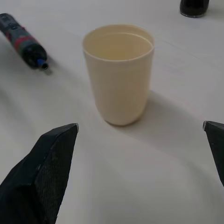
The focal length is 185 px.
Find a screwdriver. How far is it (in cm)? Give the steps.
Position in the image: (20, 39)
Edge pixels: (14, 48), (30, 34)
Size in the image = √((30 − 14)² + (48 − 34)²) = 21 px
Actual size ≈ 3.2 cm
Distance from the camera = focal length × actual size ÷ size in the image = 185 × 3.2 ÷ 21 = 28.2 cm
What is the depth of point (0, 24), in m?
0.30
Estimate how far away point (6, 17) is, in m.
0.31
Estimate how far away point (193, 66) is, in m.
0.27
